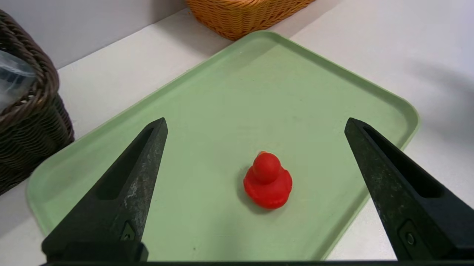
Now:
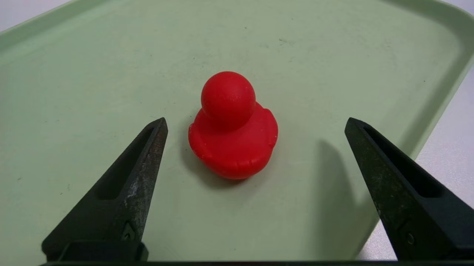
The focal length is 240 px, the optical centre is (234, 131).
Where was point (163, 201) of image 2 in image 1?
[229, 220]
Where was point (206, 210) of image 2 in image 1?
[252, 226]
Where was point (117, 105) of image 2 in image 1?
[196, 160]
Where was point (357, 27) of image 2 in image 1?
[345, 108]
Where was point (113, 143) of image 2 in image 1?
[197, 185]
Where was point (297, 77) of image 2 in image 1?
[304, 144]
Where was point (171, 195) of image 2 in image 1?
[233, 216]
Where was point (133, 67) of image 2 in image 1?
[202, 134]
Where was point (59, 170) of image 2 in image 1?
[169, 200]
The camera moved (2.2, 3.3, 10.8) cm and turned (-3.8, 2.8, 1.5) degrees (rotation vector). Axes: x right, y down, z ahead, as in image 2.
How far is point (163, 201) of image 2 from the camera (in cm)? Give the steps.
Same point in image 1: (229, 220)
Lens distortion: small
With the camera's turn undone = (229, 220) rotated by (3.8, -2.8, -1.5) degrees = (220, 203)
Disparity in x = 220 − 163 = 57 px
Pixels from centre = 220 − 234 = -14 px
Depth = (focal length × move right − pixels from centre × move ahead) ÷ disparity = (240 × 2.2 − (-14) × 10.8) ÷ 57 = (528 − (-151.2)) ÷ 57 = 679.2 ÷ 57 = 11.9 cm
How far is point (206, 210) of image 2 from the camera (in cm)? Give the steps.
Same point in image 1: (252, 226)
Lens distortion: small
With the camera's turn undone = (252, 226) rotated by (3.8, -2.8, -1.5) degrees = (242, 207)
Disparity in x = 242 − 206 = 36 px
Pixels from centre = 242 − 234 = 8 px
Depth = (focal length × move right − pixels from centre × move ahead) ÷ disparity = (240 × 2.2 − 8 × 10.8) ÷ 36 = (528 − 86.4) ÷ 36 = 441.6 ÷ 36 = 12.3 cm
